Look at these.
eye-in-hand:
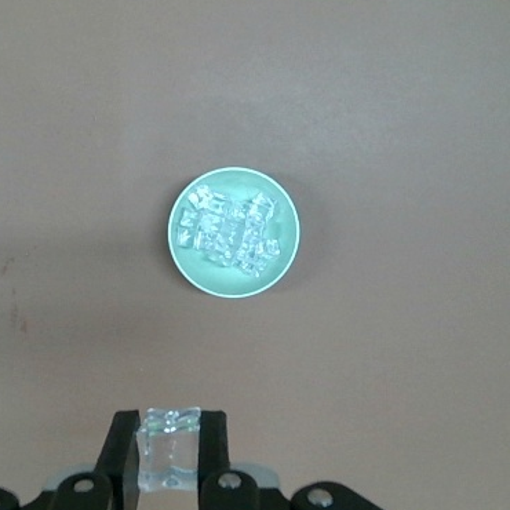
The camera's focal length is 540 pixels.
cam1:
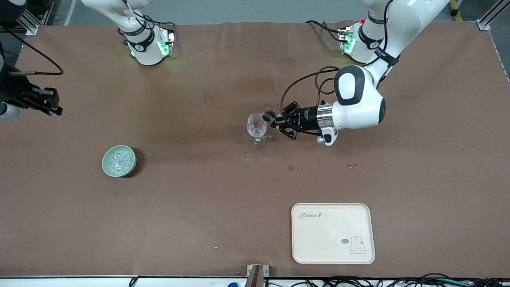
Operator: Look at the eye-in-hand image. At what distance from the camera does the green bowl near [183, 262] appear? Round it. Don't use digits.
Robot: fifty-six centimetres
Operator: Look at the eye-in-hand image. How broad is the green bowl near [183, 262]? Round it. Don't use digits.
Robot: fourteen centimetres
